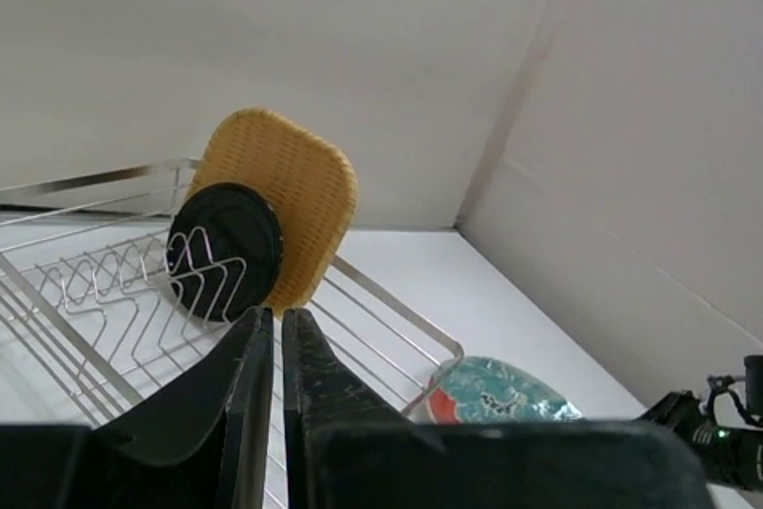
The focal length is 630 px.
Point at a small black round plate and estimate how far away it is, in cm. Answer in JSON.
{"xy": [223, 255], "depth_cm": 66.2}
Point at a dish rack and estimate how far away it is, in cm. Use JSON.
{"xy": [69, 264], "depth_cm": 69.9}
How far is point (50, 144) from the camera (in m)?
0.740
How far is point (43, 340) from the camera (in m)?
0.555
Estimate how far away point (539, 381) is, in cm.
76.3
